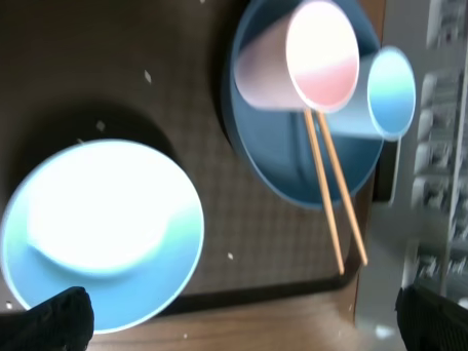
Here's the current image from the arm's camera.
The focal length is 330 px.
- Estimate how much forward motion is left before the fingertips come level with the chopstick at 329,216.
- 18.4 cm along the approach axis.
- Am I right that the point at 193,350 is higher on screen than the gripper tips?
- No.
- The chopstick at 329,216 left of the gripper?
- No.
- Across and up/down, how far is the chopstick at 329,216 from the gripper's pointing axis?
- The gripper should go 7.8 cm to the right and 8.3 cm down.
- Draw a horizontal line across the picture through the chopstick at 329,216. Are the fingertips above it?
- No.
